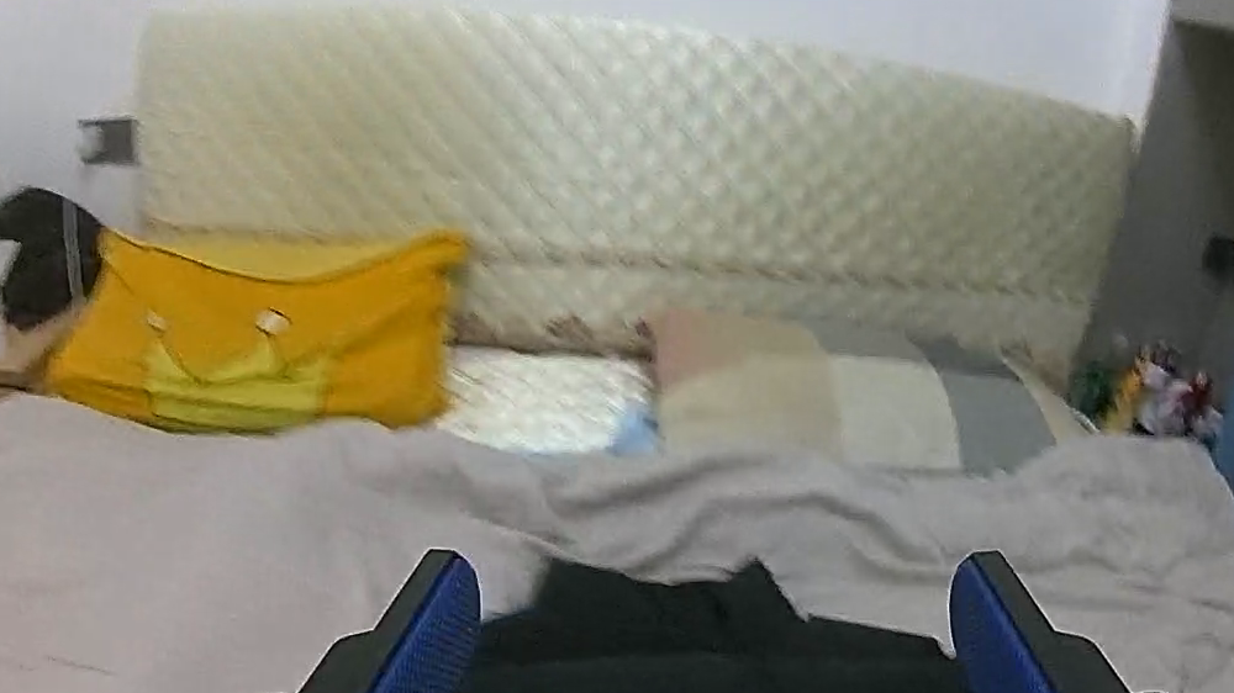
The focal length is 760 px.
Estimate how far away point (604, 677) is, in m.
0.507
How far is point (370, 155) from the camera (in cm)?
105.5
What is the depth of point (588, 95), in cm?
109.1
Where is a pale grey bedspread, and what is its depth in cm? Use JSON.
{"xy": [95, 571], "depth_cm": 54.4}
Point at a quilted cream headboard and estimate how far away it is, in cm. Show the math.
Pixel: (622, 170)
Opposite edges: (617, 351), (640, 24)
Span in the image = √((640 − 617)² + (351 − 24)²) = 328 px
True span ≈ 52.3 cm
Depth = focal length × true span / span in the image = 760 × 52.3 / 328 = 121.2 cm
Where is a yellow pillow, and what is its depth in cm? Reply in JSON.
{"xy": [177, 343], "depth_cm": 85.9}
